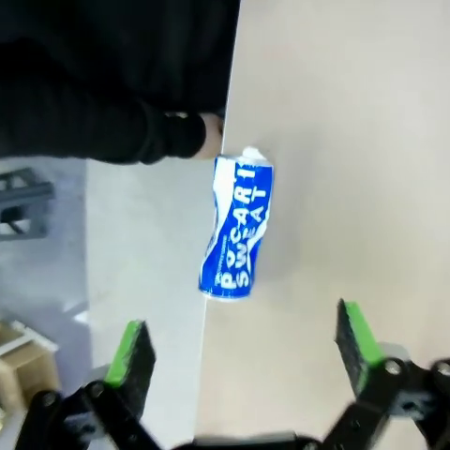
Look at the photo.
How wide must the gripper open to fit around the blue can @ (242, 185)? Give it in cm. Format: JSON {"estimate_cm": 4.5}
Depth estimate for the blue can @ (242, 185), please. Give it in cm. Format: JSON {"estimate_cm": 27.7}
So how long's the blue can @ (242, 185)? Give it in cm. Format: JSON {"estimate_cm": 13.3}
